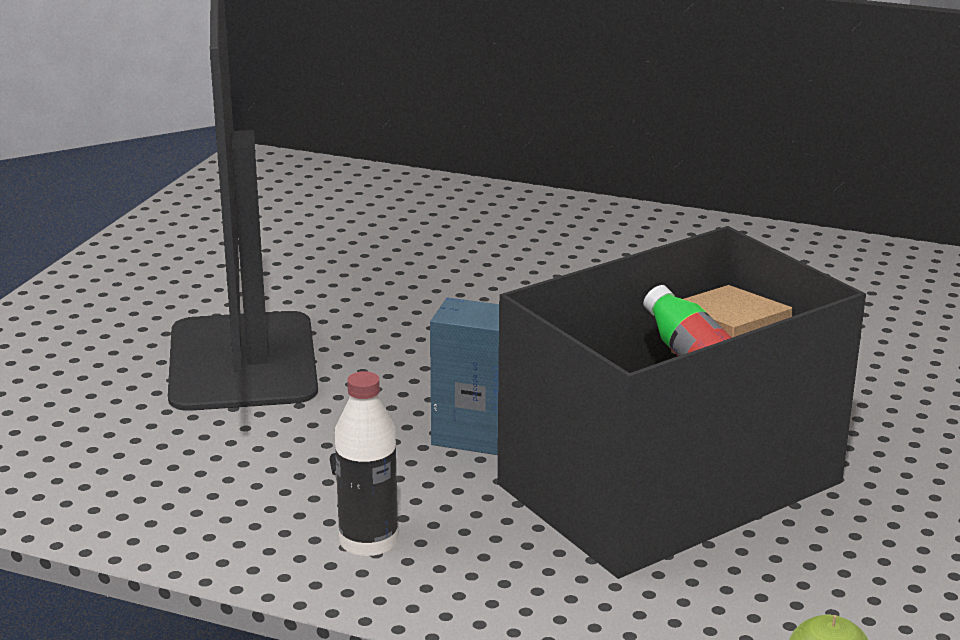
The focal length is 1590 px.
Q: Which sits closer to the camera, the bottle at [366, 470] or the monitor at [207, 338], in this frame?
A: bottle
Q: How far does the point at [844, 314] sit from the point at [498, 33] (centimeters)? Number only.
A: 92
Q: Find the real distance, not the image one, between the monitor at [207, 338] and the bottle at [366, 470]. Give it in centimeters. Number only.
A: 49
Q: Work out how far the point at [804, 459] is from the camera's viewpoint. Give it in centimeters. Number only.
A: 161
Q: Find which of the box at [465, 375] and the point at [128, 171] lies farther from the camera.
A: point at [128, 171]
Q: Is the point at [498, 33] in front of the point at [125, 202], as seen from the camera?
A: Yep.
